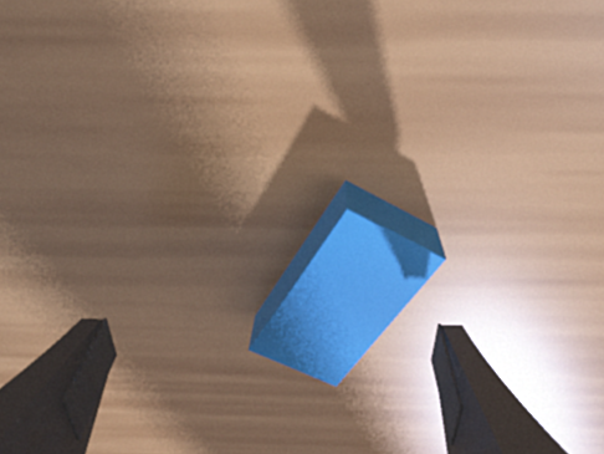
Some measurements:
Is the block less than 4cm from where the fingers end? Yes
